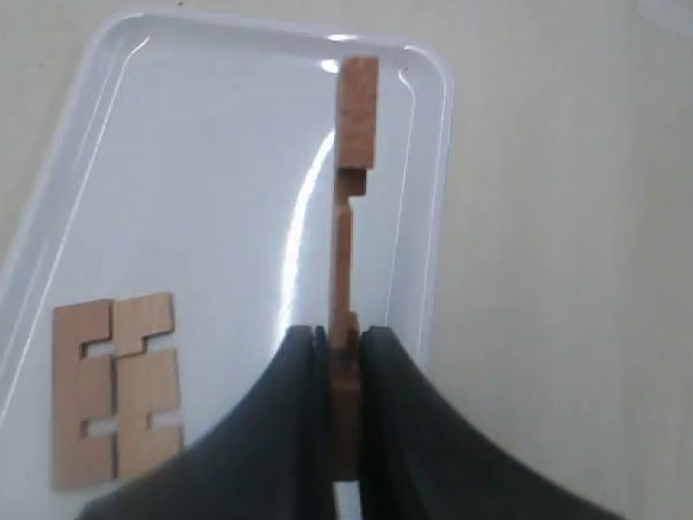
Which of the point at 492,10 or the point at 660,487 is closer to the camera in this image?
the point at 660,487

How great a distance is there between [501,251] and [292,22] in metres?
0.167

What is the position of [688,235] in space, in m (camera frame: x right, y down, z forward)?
(0.160, -0.012, 0.277)

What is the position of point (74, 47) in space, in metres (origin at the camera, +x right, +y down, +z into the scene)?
(-0.145, -0.114, 0.314)

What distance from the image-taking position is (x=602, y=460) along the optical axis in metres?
0.247

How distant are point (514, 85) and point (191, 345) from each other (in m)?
0.207

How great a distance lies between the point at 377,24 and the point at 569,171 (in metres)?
0.129

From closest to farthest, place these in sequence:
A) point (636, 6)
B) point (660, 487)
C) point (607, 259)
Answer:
point (660, 487), point (607, 259), point (636, 6)

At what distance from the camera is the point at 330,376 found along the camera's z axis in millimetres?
98

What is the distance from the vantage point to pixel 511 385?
10.11 inches

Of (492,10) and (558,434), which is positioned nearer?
(558,434)

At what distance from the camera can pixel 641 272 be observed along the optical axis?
27.2 cm

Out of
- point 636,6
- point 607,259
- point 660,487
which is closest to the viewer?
point 660,487

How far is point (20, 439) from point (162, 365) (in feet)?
0.209

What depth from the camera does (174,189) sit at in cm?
28.8

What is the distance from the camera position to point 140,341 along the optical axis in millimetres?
262

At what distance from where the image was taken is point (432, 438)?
0.250 ft

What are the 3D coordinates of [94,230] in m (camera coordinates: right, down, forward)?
(-0.120, -0.014, 0.281)

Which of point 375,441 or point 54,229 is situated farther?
point 54,229

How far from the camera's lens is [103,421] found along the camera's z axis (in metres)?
0.253

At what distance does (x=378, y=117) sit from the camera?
29.9 centimetres

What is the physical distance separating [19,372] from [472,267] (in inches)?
8.15

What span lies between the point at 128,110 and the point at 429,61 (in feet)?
0.518
